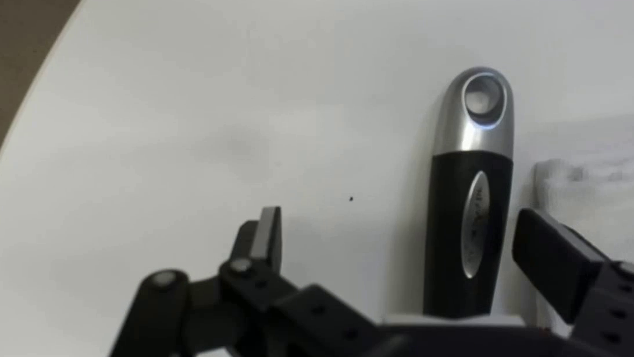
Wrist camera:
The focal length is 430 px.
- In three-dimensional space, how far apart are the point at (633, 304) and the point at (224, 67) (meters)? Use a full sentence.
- From the point at (633, 304) to the point at (224, 67) it is 0.164 m.
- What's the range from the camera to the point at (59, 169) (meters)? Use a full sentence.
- The distance from the camera to the point at (59, 169) is 0.200 m.
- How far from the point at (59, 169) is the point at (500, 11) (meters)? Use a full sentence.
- The point at (500, 11) and the point at (59, 169) are 0.208 m apart.
